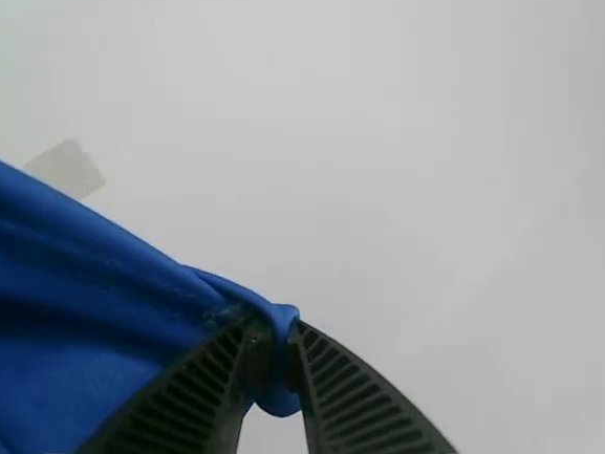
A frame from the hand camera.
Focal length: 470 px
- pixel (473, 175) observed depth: 438 mm
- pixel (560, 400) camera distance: 427 mm
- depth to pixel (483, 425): 417 mm
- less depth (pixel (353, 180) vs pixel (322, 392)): pixel (322, 392)
